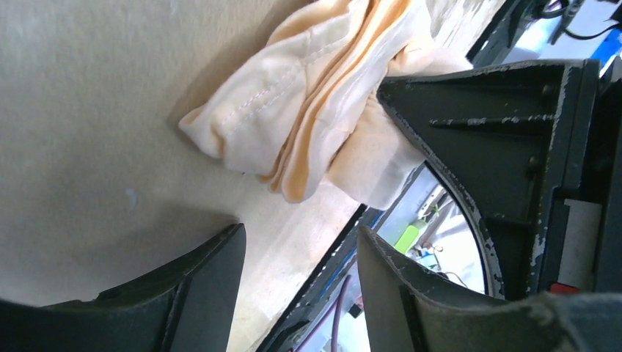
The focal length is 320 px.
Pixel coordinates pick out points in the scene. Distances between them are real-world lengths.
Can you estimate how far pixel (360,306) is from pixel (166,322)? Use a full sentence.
Between pixel (166,322) and pixel (360,306), the distance is 822 millimeters.
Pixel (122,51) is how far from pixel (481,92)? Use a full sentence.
A straight line from pixel (481,92) to pixel (122,51) would be 133 millimeters long.
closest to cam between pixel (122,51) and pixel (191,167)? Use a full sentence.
For pixel (122,51) versus pixel (191,167), closer to the camera is pixel (122,51).
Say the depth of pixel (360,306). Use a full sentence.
The camera sees pixel (360,306) at a depth of 819 millimeters.
